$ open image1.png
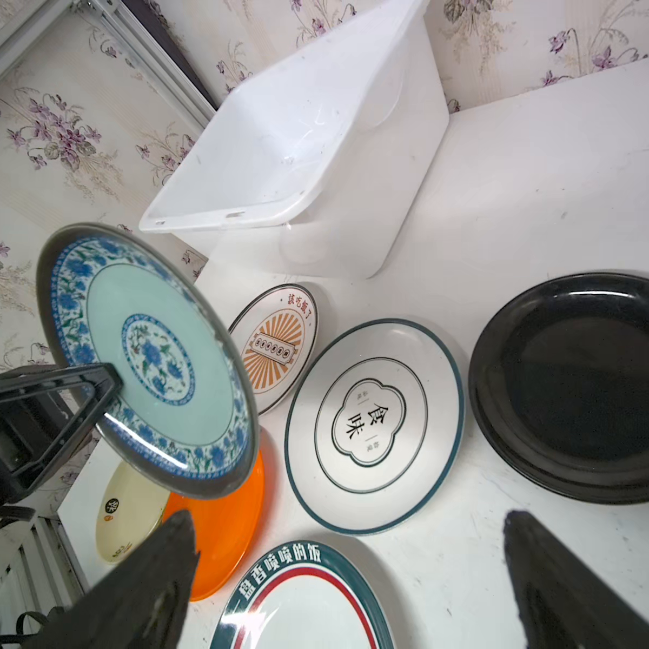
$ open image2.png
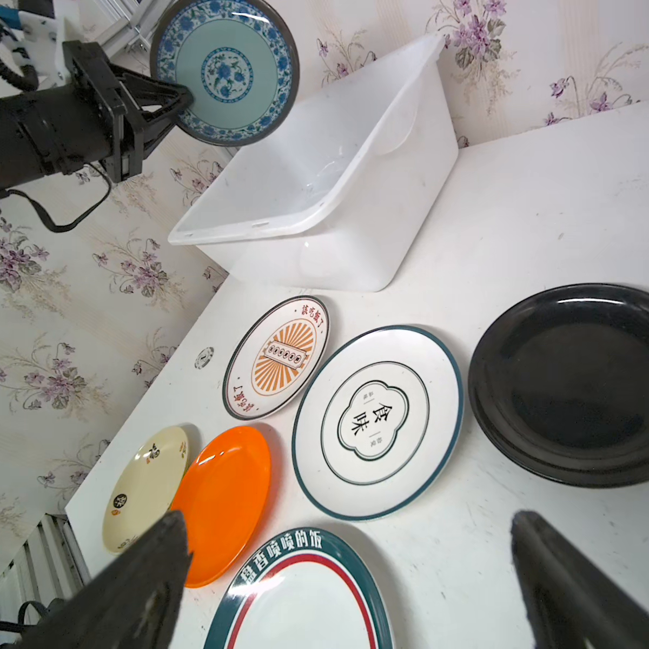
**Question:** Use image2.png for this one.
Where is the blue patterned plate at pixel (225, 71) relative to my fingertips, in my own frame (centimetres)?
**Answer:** To get to the blue patterned plate at pixel (225, 71): 12.4 cm to the left, 13.6 cm up and 39.6 cm forward.

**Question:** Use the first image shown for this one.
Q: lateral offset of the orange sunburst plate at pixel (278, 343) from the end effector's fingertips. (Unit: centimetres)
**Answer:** Estimate: 8.0 cm to the left.

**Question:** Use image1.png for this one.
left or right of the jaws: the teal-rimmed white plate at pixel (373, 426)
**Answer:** Pretty sure it's right.

